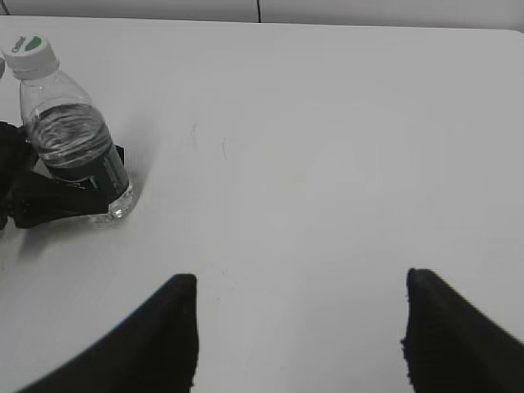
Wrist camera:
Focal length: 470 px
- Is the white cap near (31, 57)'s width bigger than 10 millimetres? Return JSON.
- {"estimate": true}
